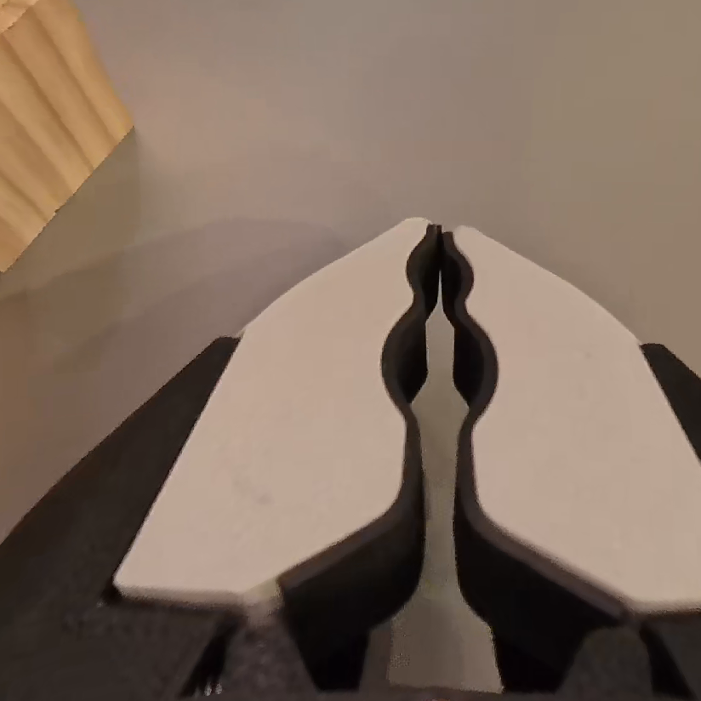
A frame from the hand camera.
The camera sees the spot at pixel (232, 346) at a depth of 0.098 m.
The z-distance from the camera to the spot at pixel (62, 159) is 0.171 m.
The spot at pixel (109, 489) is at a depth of 0.080 m.
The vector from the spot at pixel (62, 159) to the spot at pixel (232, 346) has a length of 0.102 m.
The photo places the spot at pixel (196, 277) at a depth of 0.176 m.
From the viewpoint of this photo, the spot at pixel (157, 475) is 0.081 m away.
